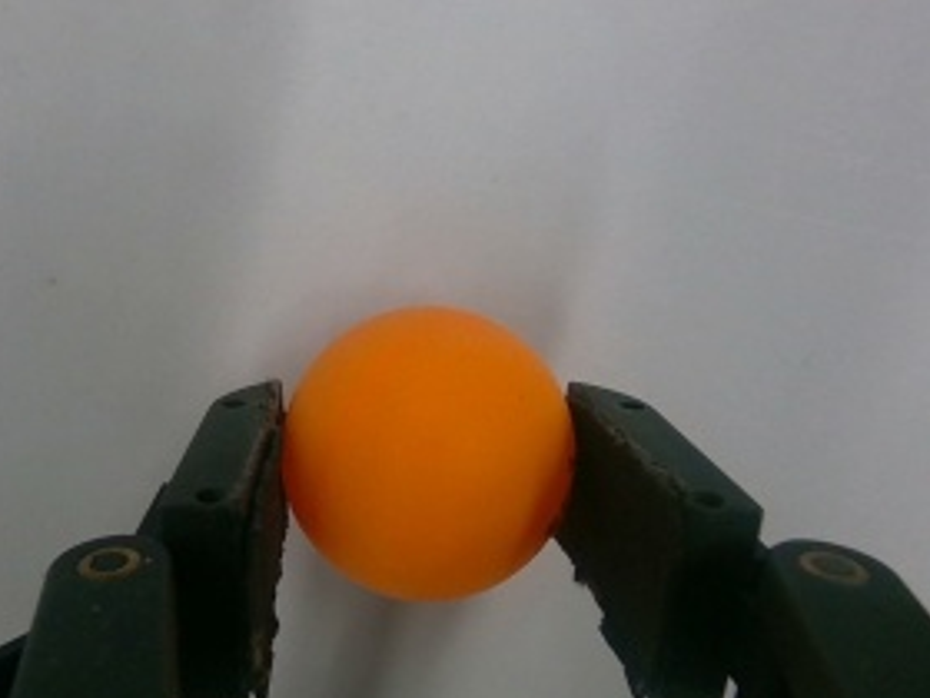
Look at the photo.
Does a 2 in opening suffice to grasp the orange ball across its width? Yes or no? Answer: yes
